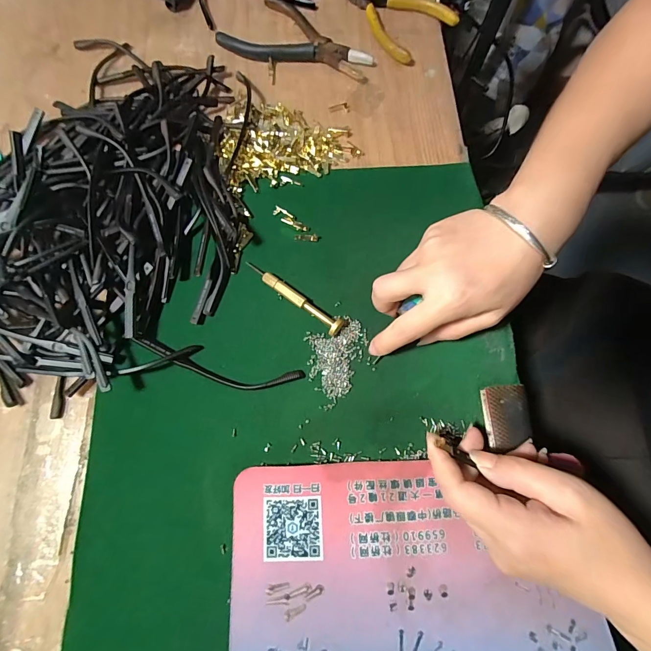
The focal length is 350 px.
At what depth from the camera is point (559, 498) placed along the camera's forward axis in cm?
18.8

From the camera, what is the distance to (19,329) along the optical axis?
26.4 cm

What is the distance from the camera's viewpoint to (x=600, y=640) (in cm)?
21.8

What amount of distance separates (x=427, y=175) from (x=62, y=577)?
0.408m

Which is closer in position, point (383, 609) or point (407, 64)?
point (383, 609)

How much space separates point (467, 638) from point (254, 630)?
0.434ft

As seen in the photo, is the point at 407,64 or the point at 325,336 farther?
the point at 407,64

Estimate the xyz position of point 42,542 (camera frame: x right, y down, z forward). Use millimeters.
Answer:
(-190, 146, 237)

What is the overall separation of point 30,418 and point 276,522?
19.6 centimetres

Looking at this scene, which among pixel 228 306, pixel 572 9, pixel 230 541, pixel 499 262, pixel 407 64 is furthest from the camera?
pixel 572 9

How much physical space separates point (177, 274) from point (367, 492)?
22.1 cm

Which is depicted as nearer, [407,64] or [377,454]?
[377,454]

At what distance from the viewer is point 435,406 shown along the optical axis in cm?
26.1

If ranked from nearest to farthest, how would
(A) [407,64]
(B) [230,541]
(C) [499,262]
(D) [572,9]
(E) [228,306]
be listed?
1. (C) [499,262]
2. (B) [230,541]
3. (E) [228,306]
4. (A) [407,64]
5. (D) [572,9]

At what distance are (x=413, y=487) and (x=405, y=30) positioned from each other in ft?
1.447

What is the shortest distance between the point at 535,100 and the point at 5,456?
1.572 m

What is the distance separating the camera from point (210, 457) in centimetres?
25.2

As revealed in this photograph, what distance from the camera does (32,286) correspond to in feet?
0.889

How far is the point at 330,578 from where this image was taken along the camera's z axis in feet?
0.748

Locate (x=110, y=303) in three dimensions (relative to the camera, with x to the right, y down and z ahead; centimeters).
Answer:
(-17.2, -1.7, 28.3)

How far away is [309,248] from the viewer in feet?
0.967

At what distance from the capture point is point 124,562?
9.29 inches

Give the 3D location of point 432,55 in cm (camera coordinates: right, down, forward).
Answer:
(10.9, -27.4, 35.9)
